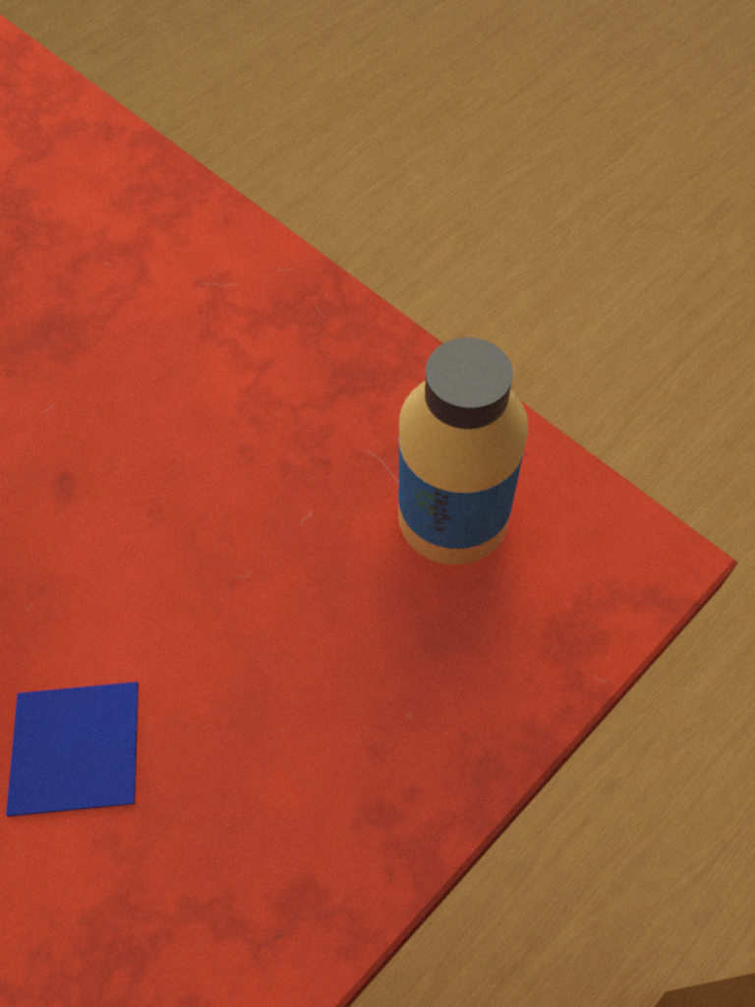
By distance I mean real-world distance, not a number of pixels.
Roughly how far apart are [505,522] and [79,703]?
0.186m

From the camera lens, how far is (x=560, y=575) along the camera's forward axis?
1.332 feet

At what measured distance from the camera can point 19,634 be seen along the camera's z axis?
1.302ft

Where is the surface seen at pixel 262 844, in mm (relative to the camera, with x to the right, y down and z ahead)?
(-42, 125, 355)

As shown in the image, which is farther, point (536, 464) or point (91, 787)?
point (536, 464)

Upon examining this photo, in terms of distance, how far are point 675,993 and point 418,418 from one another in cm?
87.3

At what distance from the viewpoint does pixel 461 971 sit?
1046mm

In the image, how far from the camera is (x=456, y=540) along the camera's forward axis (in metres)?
0.390

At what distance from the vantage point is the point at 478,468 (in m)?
0.346

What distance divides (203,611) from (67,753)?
7.6 centimetres

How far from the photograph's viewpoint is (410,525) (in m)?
0.399

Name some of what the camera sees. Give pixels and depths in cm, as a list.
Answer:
- tile (74, 749): 37.1 cm

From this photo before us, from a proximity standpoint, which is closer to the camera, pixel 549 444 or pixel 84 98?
pixel 549 444

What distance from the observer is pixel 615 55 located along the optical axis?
70.67 inches

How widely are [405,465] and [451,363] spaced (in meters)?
0.049

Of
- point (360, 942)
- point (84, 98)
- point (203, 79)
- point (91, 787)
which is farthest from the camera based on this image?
point (203, 79)

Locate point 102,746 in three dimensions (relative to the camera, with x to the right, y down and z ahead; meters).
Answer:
(-0.106, 0.093, 0.371)

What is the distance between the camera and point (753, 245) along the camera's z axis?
61.32 inches
